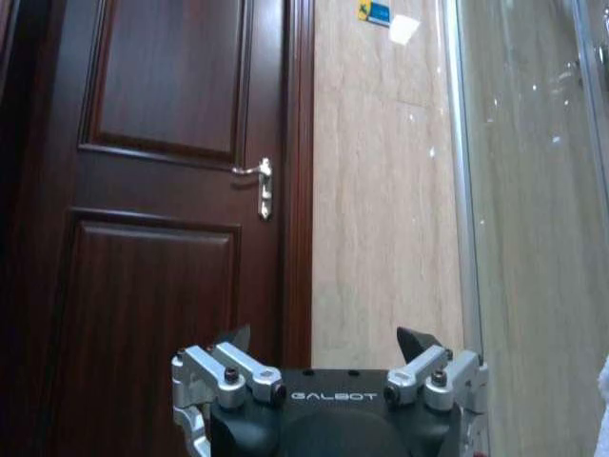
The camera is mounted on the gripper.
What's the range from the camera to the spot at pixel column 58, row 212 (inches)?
31.5 inches
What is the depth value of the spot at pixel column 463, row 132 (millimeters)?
1054 millimeters
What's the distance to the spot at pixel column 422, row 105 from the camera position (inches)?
42.2 inches
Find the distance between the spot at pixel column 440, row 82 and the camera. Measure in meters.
1.109 meters
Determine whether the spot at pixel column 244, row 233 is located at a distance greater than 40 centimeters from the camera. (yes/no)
yes
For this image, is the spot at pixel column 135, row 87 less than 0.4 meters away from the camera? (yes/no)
no
